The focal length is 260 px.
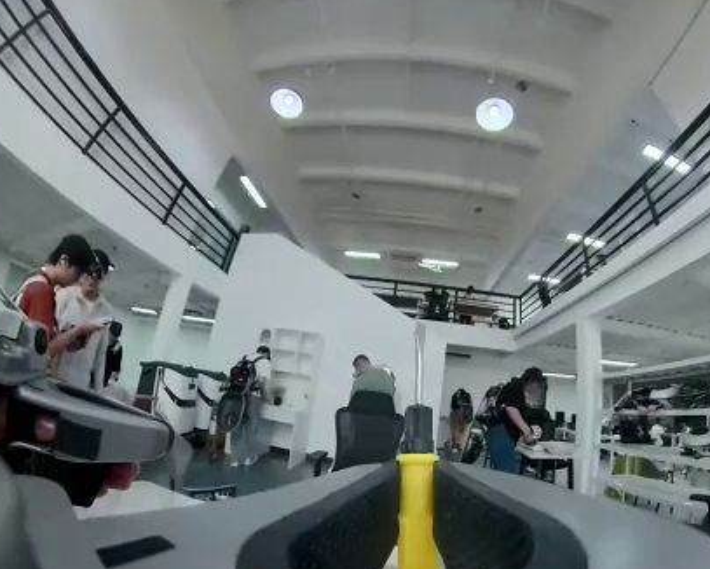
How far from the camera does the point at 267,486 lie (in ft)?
7.604

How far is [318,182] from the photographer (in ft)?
23.341

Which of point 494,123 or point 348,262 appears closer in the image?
point 494,123

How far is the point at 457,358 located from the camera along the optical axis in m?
5.709

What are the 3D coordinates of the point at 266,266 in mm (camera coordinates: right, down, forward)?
(-1588, -346, 4846)

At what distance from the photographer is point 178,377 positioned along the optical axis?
9.896 feet

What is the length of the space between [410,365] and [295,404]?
6.011 ft

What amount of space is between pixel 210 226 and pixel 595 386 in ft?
21.513

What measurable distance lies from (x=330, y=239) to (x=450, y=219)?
13.577ft

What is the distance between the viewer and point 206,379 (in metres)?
3.552

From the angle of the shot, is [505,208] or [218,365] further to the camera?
[505,208]

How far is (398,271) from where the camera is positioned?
9.600 m

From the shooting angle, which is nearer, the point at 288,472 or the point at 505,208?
the point at 288,472

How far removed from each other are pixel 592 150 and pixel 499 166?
2.361 metres

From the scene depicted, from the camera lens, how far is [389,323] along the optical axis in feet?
13.062

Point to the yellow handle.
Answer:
[414,552]

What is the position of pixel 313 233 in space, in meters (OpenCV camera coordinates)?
(-1.325, -1.618, 8.589)

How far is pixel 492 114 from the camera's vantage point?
10.375 feet
